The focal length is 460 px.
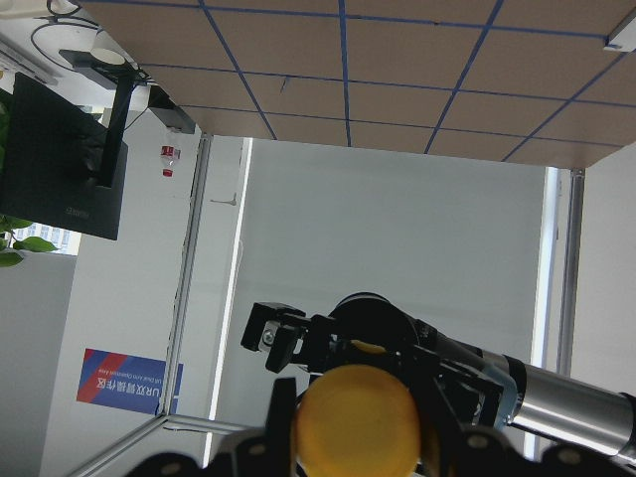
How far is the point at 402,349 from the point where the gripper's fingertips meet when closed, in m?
0.121

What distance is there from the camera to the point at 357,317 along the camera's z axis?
302 millimetres

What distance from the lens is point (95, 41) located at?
102.5 centimetres

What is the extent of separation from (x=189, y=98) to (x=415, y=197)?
1574 mm

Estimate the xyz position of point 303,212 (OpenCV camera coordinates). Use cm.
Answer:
(-9.2, -14.8, 258.2)

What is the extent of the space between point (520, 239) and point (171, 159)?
1824 mm

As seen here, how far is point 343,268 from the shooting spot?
253.3 centimetres

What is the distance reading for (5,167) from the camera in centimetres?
99.1

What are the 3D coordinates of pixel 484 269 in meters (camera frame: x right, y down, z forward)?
(0.874, 0.166, 2.460)

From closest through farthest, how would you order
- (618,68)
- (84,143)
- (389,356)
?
(389,356) → (618,68) → (84,143)

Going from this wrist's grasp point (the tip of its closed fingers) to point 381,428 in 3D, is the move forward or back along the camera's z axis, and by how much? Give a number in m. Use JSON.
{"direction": "back", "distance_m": 0.021}

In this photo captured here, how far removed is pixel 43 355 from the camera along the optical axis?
2770 millimetres

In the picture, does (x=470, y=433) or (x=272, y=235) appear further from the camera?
(x=272, y=235)

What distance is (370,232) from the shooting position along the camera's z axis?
99.86 inches

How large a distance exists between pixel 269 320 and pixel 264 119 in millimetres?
1129

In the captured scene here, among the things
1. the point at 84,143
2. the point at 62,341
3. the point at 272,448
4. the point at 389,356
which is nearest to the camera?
the point at 272,448

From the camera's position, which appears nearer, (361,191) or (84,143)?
(84,143)

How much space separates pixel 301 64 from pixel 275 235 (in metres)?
1.679

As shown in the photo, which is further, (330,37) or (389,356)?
(330,37)

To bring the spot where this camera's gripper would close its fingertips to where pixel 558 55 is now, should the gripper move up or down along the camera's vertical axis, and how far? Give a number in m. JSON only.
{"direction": "up", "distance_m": 0.380}

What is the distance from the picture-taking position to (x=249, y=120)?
1.344m

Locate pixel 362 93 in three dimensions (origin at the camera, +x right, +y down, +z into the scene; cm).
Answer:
(9.7, -33.4, 106.7)

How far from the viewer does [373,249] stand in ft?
8.290

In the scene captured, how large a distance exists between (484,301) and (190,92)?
188.3 cm

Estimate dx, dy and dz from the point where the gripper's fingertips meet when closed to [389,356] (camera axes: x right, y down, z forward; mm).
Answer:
(19, -6, 43)

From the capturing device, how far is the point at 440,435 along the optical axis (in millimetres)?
119

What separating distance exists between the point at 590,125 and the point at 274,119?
0.802 metres
